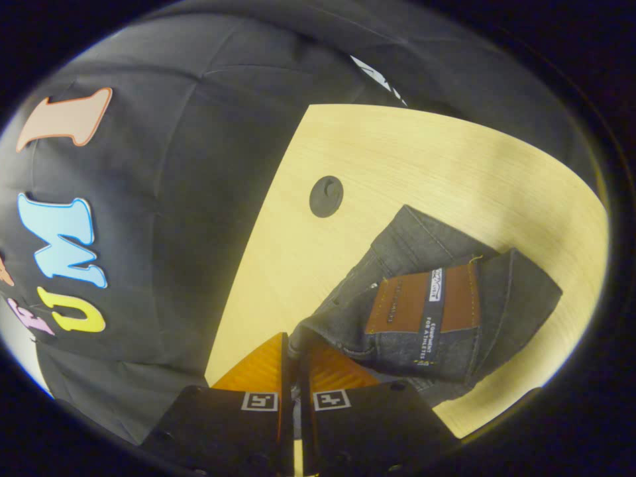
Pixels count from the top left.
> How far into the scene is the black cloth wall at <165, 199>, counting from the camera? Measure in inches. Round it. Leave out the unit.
14
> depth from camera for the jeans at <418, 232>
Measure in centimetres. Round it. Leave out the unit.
18
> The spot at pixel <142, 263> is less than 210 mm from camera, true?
No.
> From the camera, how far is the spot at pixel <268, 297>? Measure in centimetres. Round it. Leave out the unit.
35
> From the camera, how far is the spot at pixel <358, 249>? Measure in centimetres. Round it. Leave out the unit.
22
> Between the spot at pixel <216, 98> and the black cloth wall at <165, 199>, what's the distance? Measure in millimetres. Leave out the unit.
276
